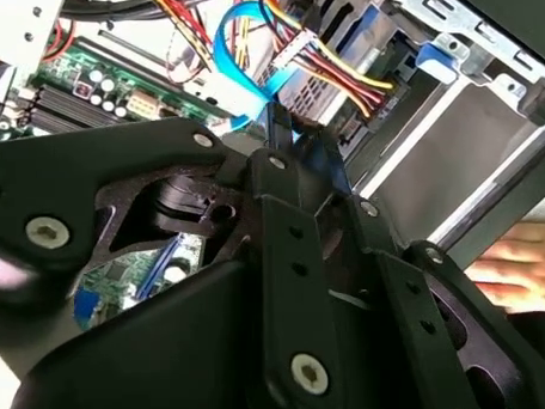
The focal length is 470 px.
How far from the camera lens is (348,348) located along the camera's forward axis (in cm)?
8.4

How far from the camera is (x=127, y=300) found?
1.513 ft

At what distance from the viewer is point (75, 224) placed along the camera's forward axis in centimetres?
7.2

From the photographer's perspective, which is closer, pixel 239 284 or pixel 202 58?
pixel 239 284

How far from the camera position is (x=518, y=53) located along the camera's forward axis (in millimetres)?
179

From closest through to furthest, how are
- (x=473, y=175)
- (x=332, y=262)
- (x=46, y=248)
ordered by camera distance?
(x=46, y=248), (x=332, y=262), (x=473, y=175)

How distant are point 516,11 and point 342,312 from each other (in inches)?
5.35

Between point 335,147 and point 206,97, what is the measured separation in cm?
21.6

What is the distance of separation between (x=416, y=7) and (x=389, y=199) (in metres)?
0.17

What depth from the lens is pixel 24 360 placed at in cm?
6.4

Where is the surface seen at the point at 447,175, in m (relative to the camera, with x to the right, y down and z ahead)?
(0.100, -0.017, 0.272)

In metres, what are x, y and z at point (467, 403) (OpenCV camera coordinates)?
(0.030, 0.031, 0.075)

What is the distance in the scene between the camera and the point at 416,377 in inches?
2.98

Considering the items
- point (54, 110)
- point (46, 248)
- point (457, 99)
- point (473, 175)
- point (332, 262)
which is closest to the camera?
point (46, 248)

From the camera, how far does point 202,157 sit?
106mm

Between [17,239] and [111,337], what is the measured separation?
0.02 metres

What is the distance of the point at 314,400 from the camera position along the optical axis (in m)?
0.06

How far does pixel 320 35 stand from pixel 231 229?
17.6 centimetres

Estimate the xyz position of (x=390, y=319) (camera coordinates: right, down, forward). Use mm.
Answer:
(21, 21, 88)

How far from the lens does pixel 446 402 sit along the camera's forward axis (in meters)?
0.07

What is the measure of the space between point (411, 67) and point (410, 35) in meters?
0.01

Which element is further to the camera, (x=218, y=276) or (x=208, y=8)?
(x=208, y=8)

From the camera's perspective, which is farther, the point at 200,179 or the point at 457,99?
the point at 457,99
